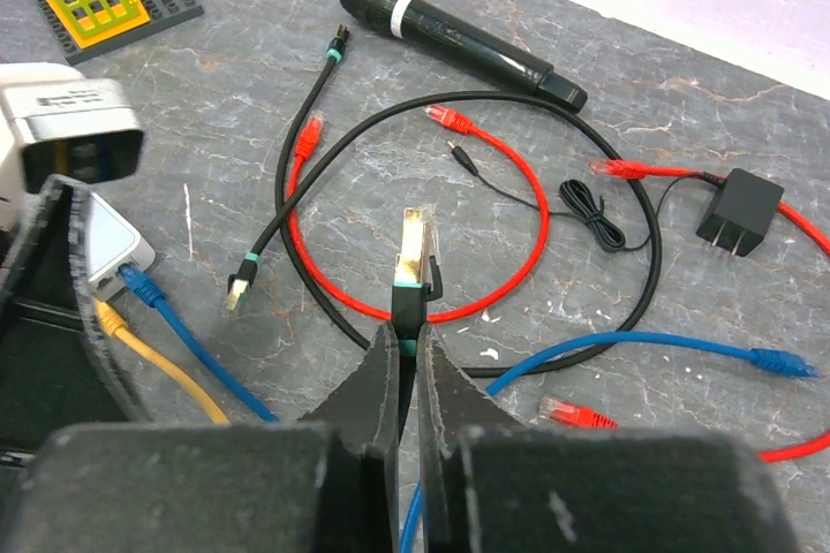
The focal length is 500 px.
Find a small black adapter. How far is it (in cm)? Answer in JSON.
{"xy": [736, 224], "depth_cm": 32.0}
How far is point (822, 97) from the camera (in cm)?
41.0
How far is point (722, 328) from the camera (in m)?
0.311
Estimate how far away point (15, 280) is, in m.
0.130
